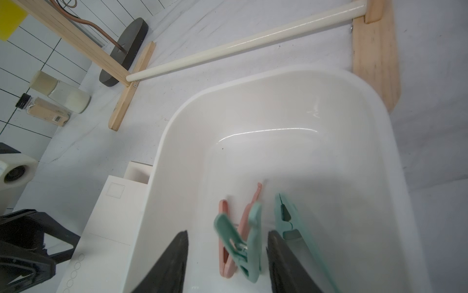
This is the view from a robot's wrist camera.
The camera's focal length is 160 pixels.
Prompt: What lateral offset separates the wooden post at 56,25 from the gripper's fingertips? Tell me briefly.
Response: About 11.1 inches left, I think.

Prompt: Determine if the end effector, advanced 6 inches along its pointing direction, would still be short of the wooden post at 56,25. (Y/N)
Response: Y

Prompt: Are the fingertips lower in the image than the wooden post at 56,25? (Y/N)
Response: Y.

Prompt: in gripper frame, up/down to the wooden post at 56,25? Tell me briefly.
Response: 5.3 inches up relative to the gripper axis.

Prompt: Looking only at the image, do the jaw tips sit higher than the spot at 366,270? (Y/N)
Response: Y.

